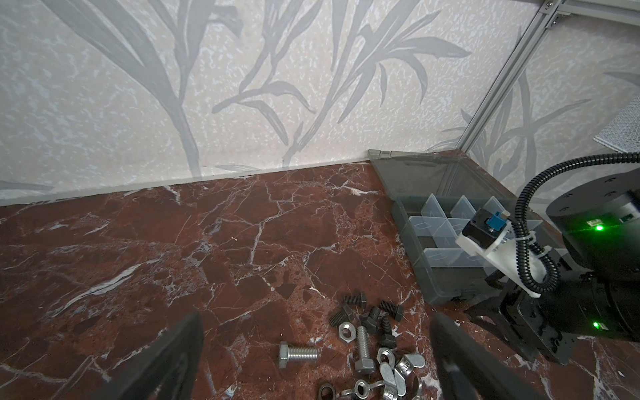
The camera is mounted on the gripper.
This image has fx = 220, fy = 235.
left-right and up-down from the gripper's centerline to the long silver hex-head bolt: 2.5 cm left, 20.6 cm down.
the small dark metal screws lateral offset relative to the gripper: 6.0 cm right.
fingertips to the long silver hex-head bolt along approach axis: 11.3 cm.
